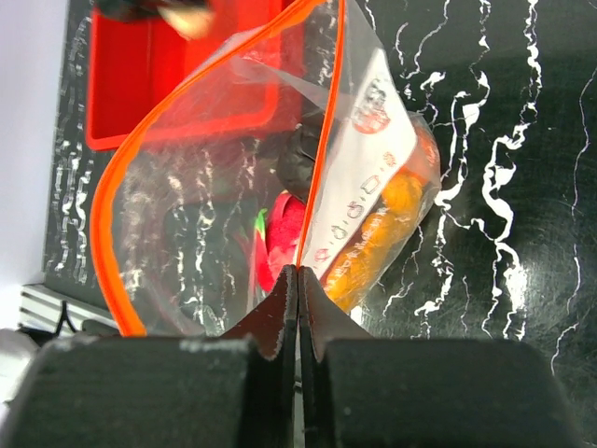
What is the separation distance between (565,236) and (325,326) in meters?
0.281

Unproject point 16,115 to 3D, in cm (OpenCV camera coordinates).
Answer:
(-48.9, -19.3, 61.8)

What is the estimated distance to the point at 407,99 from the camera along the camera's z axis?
1.138 ft

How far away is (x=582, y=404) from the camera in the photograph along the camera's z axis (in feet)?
0.901

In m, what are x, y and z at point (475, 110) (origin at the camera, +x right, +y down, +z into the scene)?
(0.151, -0.103, 0.317)

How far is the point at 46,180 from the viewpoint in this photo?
667mm

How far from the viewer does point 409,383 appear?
3.1cm

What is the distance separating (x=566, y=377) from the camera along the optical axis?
27.9cm

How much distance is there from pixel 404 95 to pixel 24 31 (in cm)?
66.3

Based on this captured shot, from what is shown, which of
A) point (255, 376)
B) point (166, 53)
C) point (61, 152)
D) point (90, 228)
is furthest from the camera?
point (61, 152)

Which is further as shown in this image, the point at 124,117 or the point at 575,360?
the point at 124,117

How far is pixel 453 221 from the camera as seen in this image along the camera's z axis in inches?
12.70

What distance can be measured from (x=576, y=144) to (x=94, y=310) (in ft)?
2.091

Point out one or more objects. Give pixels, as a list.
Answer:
- zipper (107,215)

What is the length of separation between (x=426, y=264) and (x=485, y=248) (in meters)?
0.051

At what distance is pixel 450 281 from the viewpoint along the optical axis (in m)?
0.322

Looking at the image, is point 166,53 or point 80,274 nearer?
point 166,53

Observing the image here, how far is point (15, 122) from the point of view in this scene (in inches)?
24.31
